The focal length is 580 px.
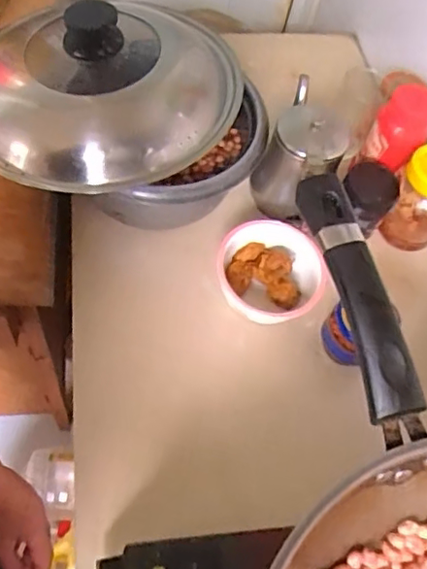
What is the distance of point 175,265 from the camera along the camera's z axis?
0.74m

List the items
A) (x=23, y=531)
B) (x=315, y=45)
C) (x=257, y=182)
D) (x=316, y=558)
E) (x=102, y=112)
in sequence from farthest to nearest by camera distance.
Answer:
(x=315, y=45), (x=257, y=182), (x=102, y=112), (x=23, y=531), (x=316, y=558)

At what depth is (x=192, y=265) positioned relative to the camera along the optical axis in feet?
2.42

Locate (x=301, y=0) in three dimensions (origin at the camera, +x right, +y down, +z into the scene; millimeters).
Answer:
(179, -588, 1170)

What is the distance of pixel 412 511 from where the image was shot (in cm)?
43.2

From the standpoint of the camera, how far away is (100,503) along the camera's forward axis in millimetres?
597

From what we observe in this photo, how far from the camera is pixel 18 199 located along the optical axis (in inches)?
28.44

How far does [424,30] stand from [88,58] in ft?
2.10

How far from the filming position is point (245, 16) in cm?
126.2

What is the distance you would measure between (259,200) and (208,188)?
0.522 feet

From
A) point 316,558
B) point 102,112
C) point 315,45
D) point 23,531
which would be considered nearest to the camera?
point 316,558

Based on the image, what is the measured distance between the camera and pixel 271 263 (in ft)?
2.26

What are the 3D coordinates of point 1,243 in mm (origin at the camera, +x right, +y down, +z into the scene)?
(-262, -52, 691)

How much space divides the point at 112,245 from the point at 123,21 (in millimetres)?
288

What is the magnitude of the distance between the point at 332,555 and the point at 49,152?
0.48 meters

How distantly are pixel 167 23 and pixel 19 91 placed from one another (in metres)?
0.21

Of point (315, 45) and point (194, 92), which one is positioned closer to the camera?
point (194, 92)

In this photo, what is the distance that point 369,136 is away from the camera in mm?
756

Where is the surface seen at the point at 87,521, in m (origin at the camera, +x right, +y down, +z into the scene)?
(-0.126, 0.230, 0.583)

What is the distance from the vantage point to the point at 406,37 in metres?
1.04

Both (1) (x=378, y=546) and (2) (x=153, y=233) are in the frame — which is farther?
(2) (x=153, y=233)

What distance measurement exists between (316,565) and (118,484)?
26.9 cm

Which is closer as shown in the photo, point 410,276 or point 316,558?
point 316,558
